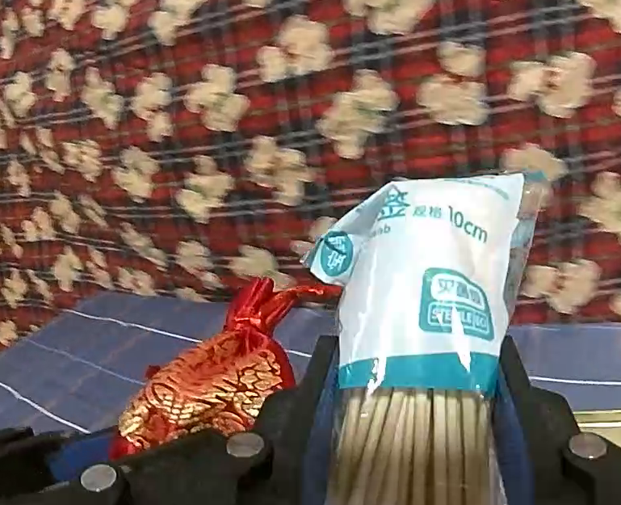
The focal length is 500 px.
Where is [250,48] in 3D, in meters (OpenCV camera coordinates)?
(-0.066, -0.201, 0.467)

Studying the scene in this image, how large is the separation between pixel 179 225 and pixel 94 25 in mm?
278

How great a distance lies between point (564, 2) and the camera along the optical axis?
341 mm

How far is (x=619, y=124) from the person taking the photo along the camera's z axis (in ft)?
1.196

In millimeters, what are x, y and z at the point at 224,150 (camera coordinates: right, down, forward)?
(-95, -107, 521)

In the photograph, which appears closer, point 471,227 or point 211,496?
point 211,496

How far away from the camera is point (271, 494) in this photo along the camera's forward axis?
0.073m

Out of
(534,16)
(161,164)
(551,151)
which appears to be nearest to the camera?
(534,16)

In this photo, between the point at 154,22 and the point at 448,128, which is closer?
the point at 448,128

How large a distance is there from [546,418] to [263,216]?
0.473m

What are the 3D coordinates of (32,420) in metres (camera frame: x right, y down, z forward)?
(-0.286, 0.167, 0.423)

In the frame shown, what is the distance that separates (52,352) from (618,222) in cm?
65.4

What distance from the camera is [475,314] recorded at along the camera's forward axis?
9.7 centimetres

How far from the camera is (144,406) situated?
16.3cm

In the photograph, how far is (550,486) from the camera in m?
0.065

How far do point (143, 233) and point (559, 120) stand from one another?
514mm

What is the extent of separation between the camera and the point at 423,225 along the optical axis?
0.105 meters

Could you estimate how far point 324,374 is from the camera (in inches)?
3.99

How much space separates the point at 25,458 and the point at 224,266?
1.469 feet

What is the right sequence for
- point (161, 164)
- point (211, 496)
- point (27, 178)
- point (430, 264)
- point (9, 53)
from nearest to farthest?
point (211, 496)
point (430, 264)
point (161, 164)
point (9, 53)
point (27, 178)

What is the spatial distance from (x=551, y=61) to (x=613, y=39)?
61 millimetres

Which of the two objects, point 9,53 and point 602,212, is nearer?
point 602,212

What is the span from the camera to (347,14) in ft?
1.361
